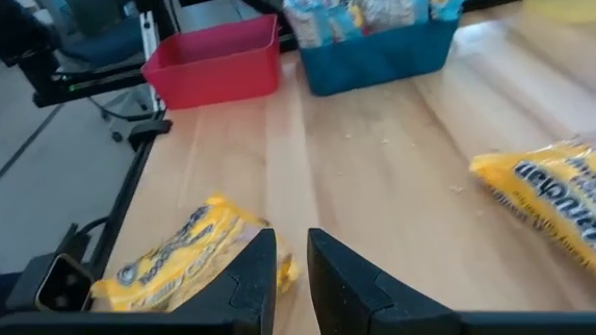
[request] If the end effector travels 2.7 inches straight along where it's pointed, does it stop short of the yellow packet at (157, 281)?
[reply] yes
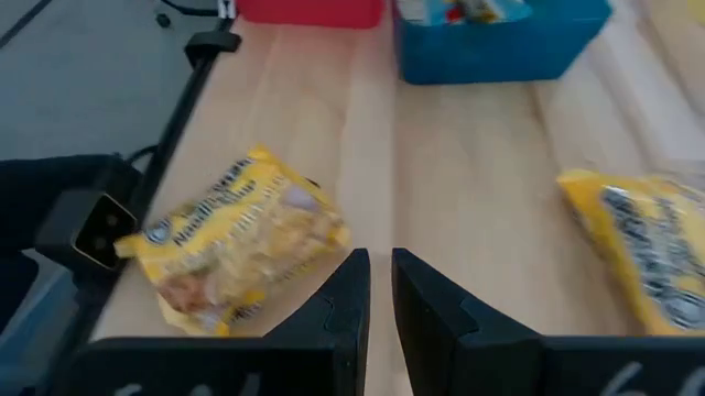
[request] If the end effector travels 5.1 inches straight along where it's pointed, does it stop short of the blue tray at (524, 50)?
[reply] yes
